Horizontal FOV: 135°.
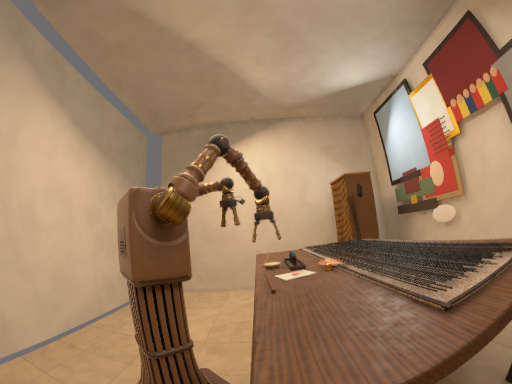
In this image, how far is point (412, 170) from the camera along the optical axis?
254.6 cm

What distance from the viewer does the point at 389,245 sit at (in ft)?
4.042

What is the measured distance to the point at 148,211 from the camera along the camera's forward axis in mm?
700

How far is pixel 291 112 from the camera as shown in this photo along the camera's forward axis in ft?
12.210

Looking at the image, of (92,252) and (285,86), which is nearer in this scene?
(92,252)

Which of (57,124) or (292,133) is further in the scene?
(292,133)

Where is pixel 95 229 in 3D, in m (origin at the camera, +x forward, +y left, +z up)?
(2.219, 2.055, -0.480)

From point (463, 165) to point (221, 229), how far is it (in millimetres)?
3609

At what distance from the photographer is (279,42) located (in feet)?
6.743

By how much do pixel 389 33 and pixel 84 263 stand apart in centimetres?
452.5

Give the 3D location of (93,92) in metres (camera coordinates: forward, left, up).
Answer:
(2.166, 2.229, 1.365)

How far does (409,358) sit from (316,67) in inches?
120.53

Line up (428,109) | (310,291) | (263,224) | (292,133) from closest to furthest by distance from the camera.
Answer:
(310,291), (428,109), (263,224), (292,133)

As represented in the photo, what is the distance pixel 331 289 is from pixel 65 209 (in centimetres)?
256.6

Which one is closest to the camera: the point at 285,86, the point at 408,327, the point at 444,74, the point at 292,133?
the point at 408,327

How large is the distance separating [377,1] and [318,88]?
171.9 centimetres

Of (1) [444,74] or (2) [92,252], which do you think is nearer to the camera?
(1) [444,74]

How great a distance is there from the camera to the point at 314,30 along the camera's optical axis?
186.1 centimetres

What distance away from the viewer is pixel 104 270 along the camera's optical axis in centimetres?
224.8

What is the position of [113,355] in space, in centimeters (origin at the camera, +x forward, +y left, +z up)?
(113.3, 116.0, -133.1)

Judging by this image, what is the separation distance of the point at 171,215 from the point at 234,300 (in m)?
2.630

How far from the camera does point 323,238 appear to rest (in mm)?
3506

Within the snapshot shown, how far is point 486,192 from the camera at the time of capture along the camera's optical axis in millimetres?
1324
